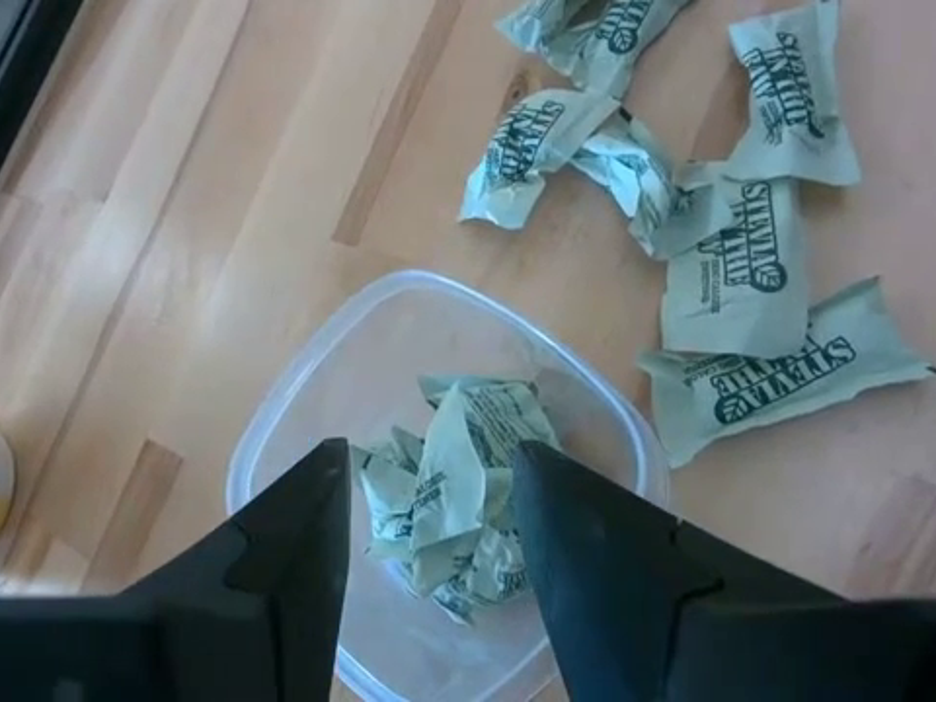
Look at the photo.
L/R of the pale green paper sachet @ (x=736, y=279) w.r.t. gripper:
right
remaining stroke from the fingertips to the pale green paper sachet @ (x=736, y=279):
6.1 cm
